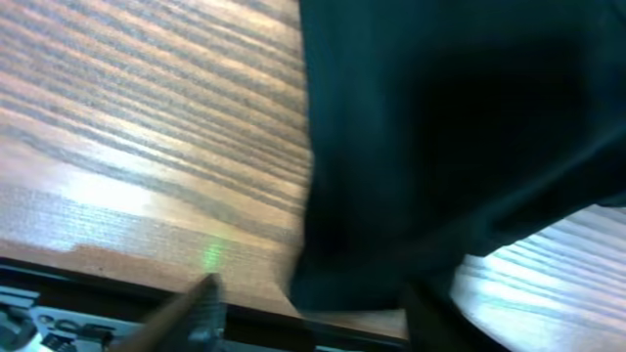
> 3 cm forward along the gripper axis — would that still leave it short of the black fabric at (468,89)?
Yep
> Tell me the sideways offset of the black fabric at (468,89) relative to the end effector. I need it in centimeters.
From here, 5.8 cm right.
